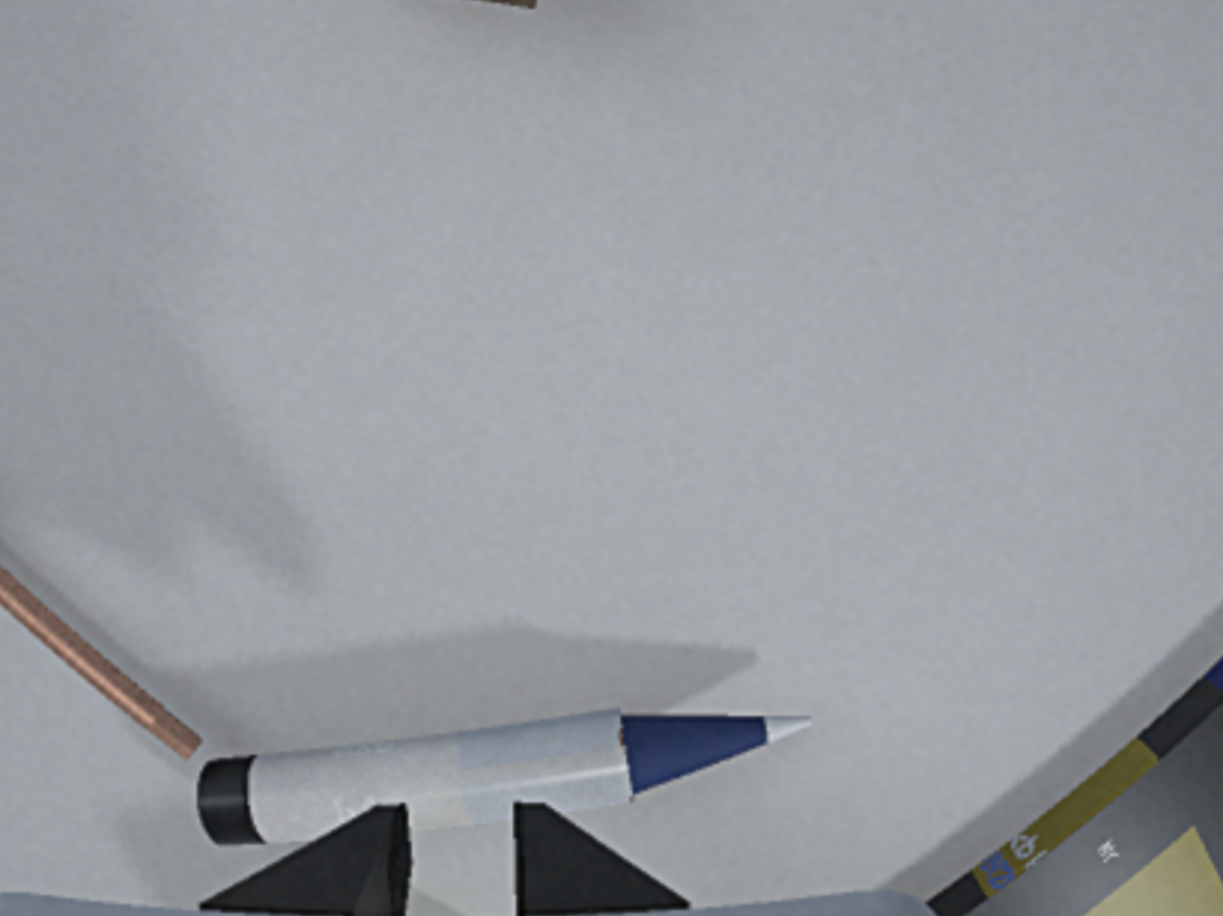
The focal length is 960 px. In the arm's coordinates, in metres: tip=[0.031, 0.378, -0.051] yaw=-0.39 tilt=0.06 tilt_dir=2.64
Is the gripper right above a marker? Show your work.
Marker: at (469, 771)
Spot straight below the gripper: (470, 784)
Error right in the picture ~ 0.000 m
Error up in the picture ~ 0.002 m
Picture right, in the arm's axes = (cos(yaw), sin(yaw)) = (cos(-0.39), sin(-0.39)) = (0.925, -0.380)
Picture up, in the arm's axes = (-sin(yaw), cos(yaw)) = (0.380, 0.925)
Move = error right * picture right + error up * picture up = 0.000 * (0.925, -0.380) + 0.002 * (0.380, 0.925) = (0.001, 0.002) m
Goal = tip + move = (0.031, 0.378) + (0.001, 0.002) = (0.032, 0.380) m
Distance to move = sqrt(0.001**2 + 0.002**2) = 0.002 m
Lined up (within 0.02 m)? 0.002 < 0.02, so yes
